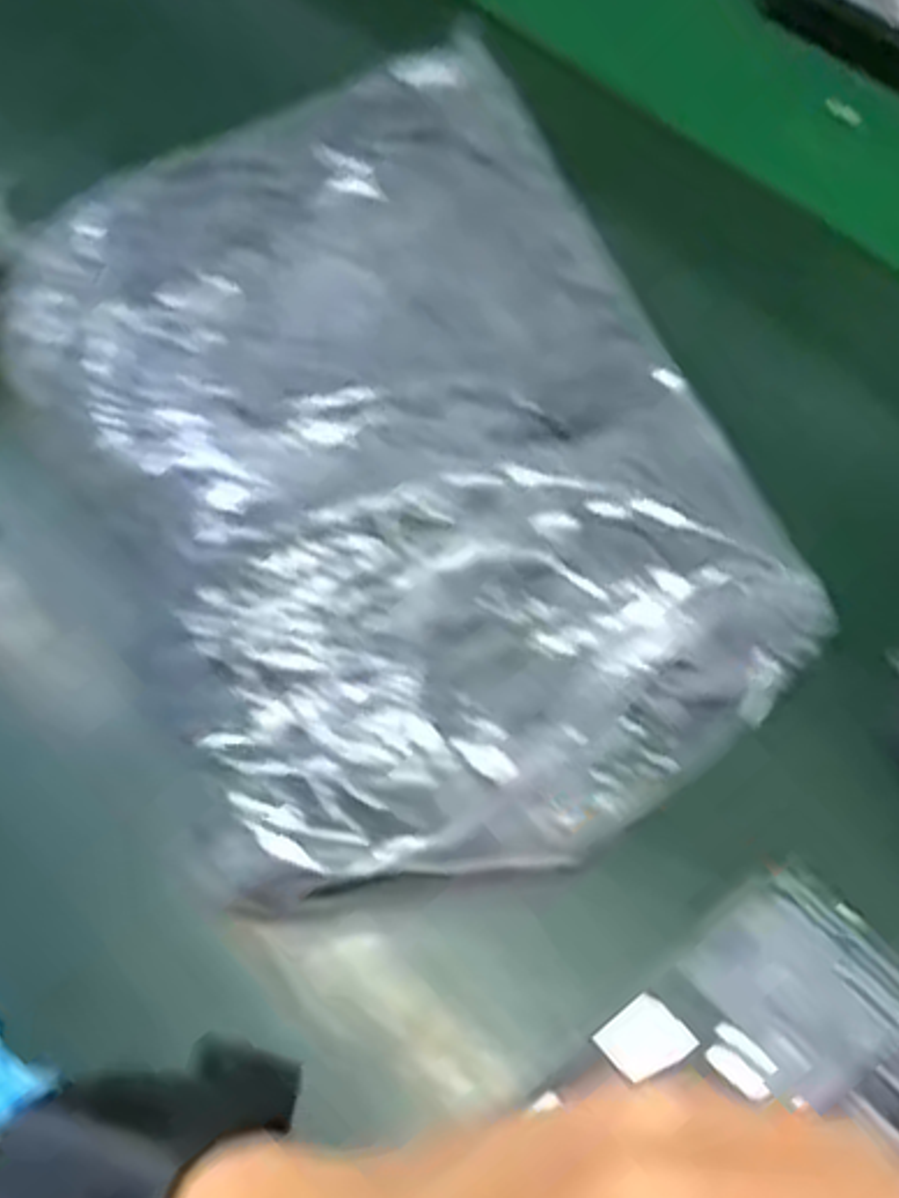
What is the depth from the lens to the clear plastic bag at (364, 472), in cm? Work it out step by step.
Edges: (259, 118), (574, 865)
Physical size across the view ≈ 24.0 cm
Size in pixels = √((574 - 259)² + (865 - 118)²) = 811 px
Focal length ≈ 1590 px
Depth = focal length · physical size / size in pixels = 1590 · 24.0 / 811 = 47.1 cm
